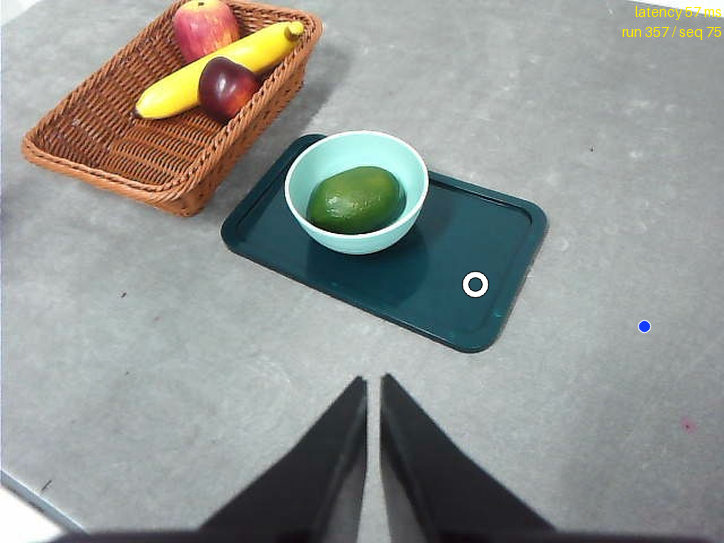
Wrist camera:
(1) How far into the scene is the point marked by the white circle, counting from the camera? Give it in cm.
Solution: 42.4
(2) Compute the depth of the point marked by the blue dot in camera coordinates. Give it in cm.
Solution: 39.5
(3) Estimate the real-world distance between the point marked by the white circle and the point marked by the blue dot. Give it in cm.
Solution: 13.1
